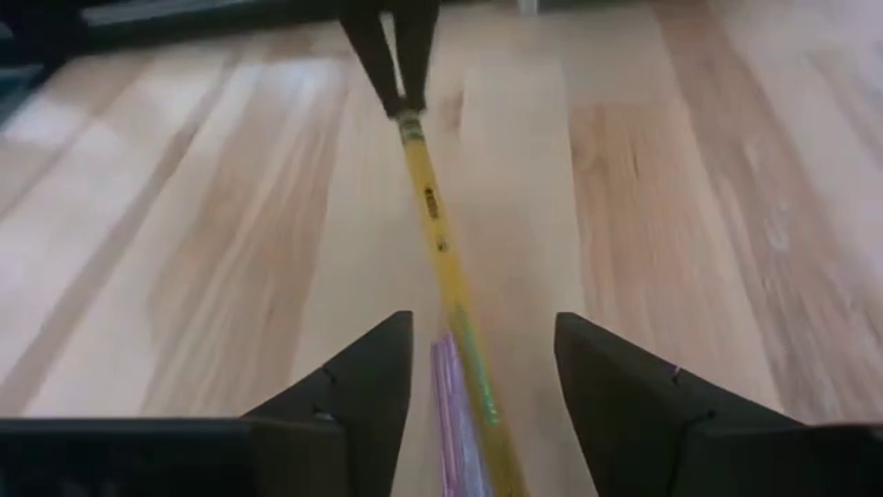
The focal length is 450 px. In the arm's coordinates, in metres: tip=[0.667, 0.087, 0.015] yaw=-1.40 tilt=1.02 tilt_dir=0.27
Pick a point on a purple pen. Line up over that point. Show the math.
Purple pen: pixel (449, 380)
Where the gripper would land: (492, 361)
Gap right in the picture ≈ -0.013 m
Gap up in the picture ≈ -0.005 m
Picture right, in the arm's axes = (cos(yaw), sin(yaw)) = (cos(-1.40), sin(-1.40)) = (0.170, -0.985)
Picture up, in the arm's axes = (-sin(yaw), cos(yaw)) = (0.985, 0.170)
Move = gap right × picture right + gap up × picture up = -0.013 × (0.170, -0.985) + (-0.005) × (0.985, 0.170) = (-0.007, 0.012) m
Goal = tip + move = (0.667, 0.087) + (-0.007, 0.012) = (0.660, 0.099) m
Length of the move = √((-0.007)² + 0.012²) = 0.014 m
Lined up already (within 0.02 m)? 0.014 < 0.02, so yes
